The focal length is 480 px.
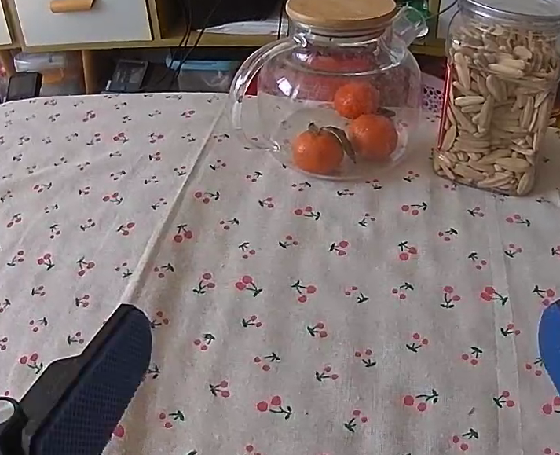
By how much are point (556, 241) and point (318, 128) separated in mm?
201

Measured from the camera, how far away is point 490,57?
0.293 m

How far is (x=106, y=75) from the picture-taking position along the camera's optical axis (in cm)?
105.7

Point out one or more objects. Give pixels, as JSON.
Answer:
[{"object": "glass teapot", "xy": [331, 86]}]

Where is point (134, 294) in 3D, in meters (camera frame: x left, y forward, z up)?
(0.096, 0.307, -0.045)

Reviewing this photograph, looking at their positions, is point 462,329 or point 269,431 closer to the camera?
point 269,431

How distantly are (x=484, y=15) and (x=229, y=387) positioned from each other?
0.925ft

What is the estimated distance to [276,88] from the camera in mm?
361

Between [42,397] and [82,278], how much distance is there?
0.853ft

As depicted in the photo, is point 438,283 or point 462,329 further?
point 438,283

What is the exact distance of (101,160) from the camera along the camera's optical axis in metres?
0.415

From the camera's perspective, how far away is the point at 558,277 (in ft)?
0.952

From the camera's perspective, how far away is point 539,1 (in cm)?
27.9

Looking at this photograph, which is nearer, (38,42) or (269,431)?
(269,431)

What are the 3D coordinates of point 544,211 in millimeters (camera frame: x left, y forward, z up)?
(-203, 335, 9)

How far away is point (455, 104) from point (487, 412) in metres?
0.215

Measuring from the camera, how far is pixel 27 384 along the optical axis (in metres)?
0.263

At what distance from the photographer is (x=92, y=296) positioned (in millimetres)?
310
